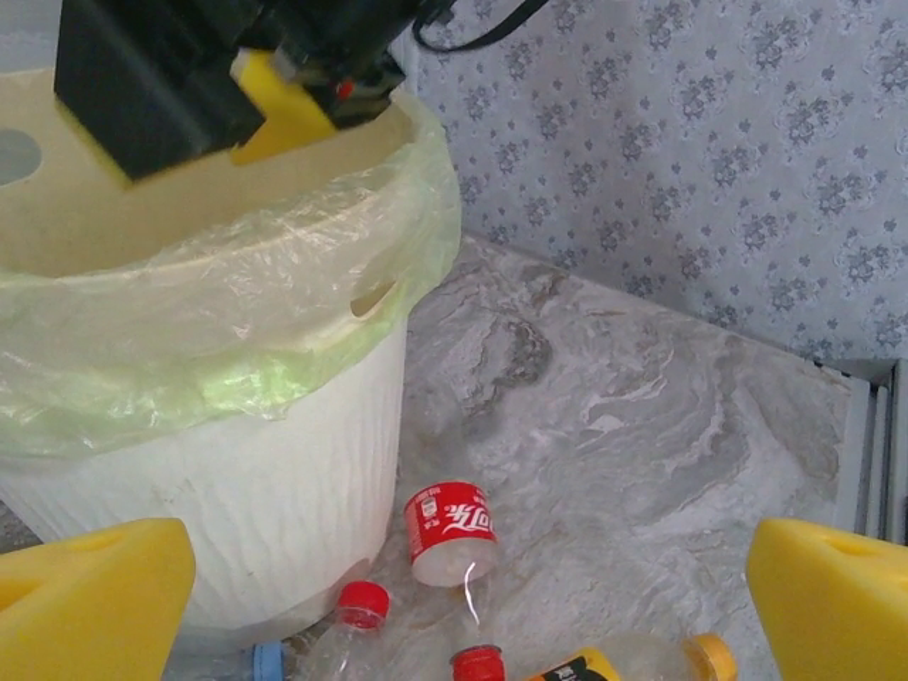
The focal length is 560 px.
Fingertips: closer than 10 centimeters to the red-label bottle located at <450, 528>? Write 1 for yes and 0 for no.
Answer: 0
